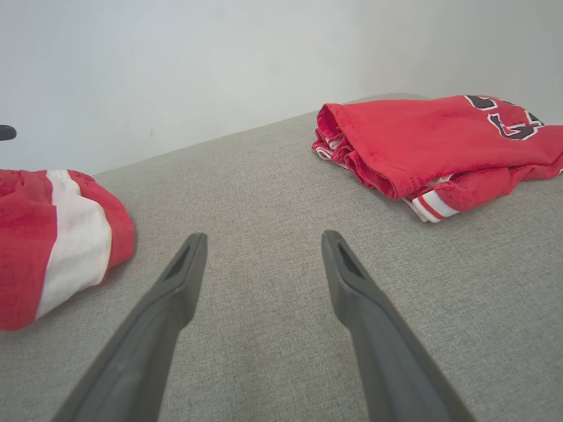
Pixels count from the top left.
Operator: depth from camera for the garment at 4,247
(Unit: centimeters)
Robot: 18.2
Operator: depth from camera for the surface at 485,200
(Unit: centimeters)
Robot: 20.7
Operator: depth from camera for the surface at 465,72
(Unit: centimeters)
Robot: 68.8
Operator: depth from camera for the surface at 544,234
(Unit: centimeters)
Robot: 19.6
Operator: depth from camera for the surface at 189,139
(Unit: centimeters)
Robot: 64.0
Operator: depth from camera for the surface at 473,155
(Unit: centimeters)
Robot: 22.1
Operator: What is the distance between the surface at 473,155 and the garment at 4,247, measured point to point? (Unit: centimeters)
Robot: 33.9
